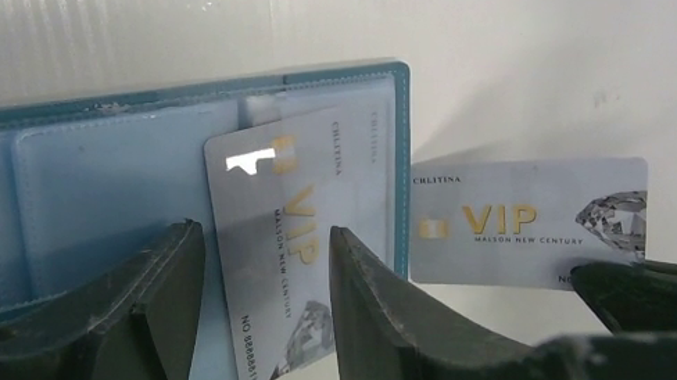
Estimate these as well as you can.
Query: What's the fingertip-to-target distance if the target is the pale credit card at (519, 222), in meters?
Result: 0.112 m.
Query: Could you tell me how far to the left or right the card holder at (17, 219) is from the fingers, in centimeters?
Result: It comes to 5.5 cm to the left.
